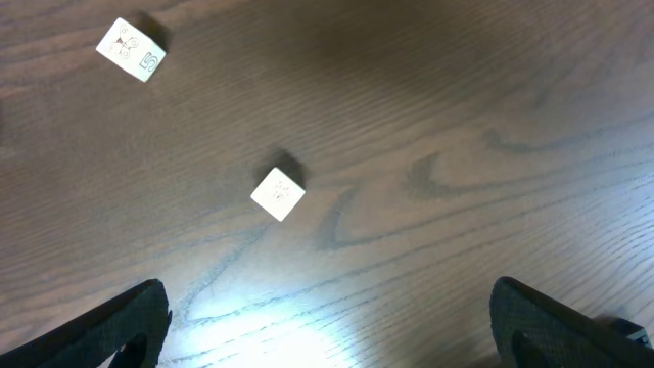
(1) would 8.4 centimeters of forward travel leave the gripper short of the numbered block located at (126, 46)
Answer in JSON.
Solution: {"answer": true}
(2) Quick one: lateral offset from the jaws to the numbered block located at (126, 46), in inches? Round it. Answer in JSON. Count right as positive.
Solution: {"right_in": -6}
